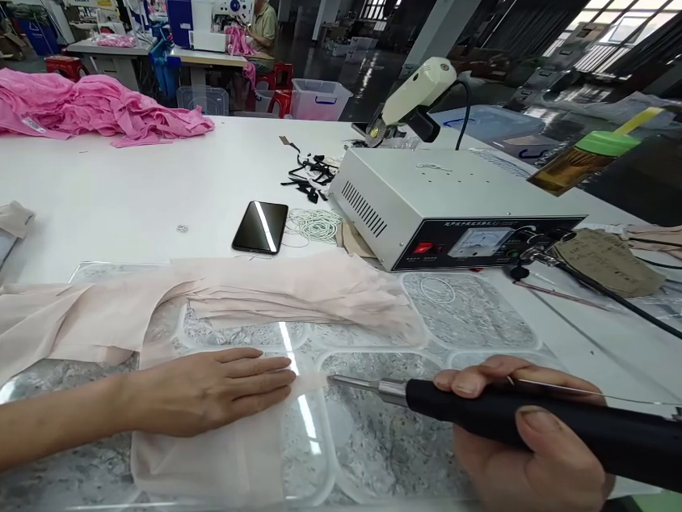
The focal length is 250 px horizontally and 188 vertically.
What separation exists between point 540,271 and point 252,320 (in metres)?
0.530

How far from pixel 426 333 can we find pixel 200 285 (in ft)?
0.977

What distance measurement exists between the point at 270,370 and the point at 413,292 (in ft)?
0.870

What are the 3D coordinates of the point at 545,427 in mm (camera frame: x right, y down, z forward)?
(103, 123, 176)

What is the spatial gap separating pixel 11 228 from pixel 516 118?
2153 millimetres

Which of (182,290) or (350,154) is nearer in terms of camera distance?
(182,290)

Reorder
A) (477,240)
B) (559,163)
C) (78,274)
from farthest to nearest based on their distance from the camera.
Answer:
(559,163) > (477,240) > (78,274)

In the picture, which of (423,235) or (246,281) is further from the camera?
(423,235)

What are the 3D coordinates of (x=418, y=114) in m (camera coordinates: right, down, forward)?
(0.166, -0.455, 0.741)

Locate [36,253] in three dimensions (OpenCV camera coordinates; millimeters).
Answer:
(-439, -9, 252)

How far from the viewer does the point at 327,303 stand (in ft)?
1.015

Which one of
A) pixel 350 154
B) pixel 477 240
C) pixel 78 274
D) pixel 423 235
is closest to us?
pixel 78 274

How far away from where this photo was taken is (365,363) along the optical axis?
303mm

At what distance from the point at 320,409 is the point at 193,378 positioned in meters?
0.136

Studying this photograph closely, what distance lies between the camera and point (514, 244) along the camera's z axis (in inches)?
19.88

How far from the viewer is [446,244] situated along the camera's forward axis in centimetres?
43.6

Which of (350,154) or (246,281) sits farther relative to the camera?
(350,154)

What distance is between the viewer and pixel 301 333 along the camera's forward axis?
0.977ft

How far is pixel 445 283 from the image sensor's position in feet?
1.527

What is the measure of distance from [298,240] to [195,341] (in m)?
0.271

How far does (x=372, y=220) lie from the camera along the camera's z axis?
466 mm

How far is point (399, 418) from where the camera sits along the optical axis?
0.272 metres

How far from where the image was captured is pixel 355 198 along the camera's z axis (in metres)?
0.507
